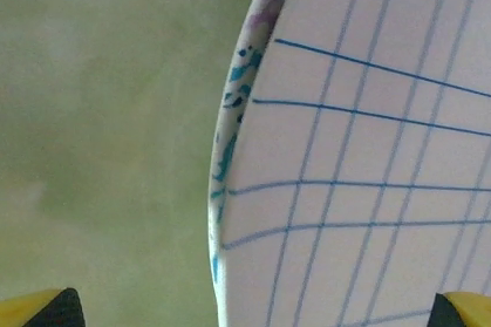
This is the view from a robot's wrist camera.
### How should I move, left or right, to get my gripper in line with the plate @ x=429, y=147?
Hmm, right.

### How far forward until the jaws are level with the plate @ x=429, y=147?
Something like 58 millimetres.

